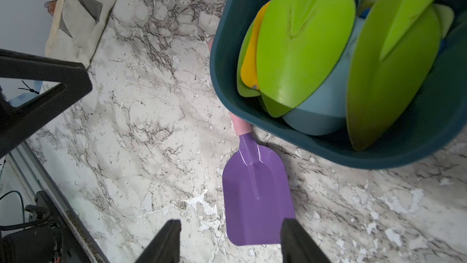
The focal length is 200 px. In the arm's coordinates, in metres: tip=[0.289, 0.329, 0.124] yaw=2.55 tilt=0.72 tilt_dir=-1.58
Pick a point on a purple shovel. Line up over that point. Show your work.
Purple shovel: pixel (258, 200)
Where the gripper would land: (274, 190)
Gap right in the picture ≈ -0.017 m
Gap up in the picture ≈ -0.012 m
Picture right, in the arm's axes = (cos(yaw), sin(yaw)) = (cos(2.55), sin(2.55)) = (-0.830, 0.558)
Picture up, in the arm's axes = (-sin(yaw), cos(yaw)) = (-0.558, -0.830)
Move = gap right × picture right + gap up × picture up = -0.017 × (-0.830, 0.558) + (-0.012) × (-0.558, -0.830) = (0.021, 0.000) m
Goal = tip + move = (0.289, 0.329) + (0.021, 0.000) = (0.310, 0.329) m
Length of the move = √(0.021² + 0.000²) = 0.021 m
Lined up to begin with (within 0.02 m)? 0.021 ≥ 0.02, so no
